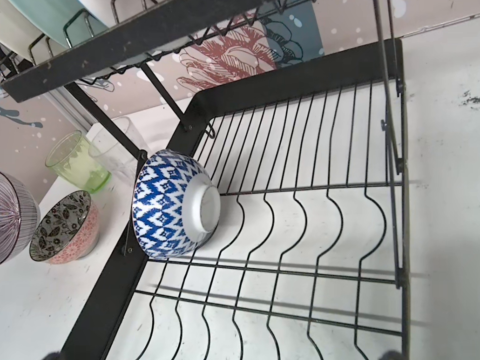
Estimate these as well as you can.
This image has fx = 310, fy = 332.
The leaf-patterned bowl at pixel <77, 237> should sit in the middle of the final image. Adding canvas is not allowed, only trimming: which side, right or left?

right

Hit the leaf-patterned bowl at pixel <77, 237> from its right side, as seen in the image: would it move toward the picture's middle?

no

